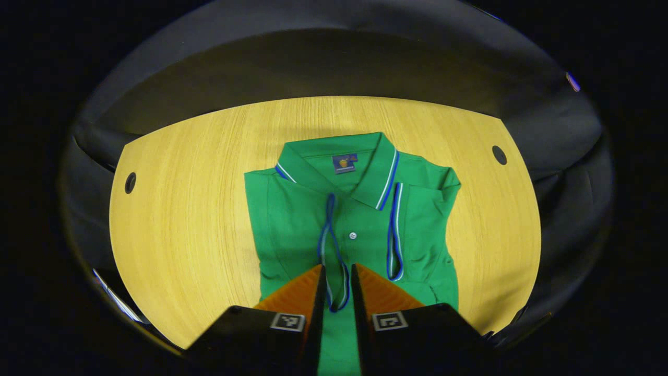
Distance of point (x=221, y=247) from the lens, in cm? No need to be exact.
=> About 20 cm
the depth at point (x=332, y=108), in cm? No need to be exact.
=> About 26 cm
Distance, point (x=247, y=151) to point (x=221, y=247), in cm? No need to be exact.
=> About 17 cm
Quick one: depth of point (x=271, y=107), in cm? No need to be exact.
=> About 25 cm
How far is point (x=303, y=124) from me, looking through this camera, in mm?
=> About 247 mm
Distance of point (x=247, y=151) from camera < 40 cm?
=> Yes
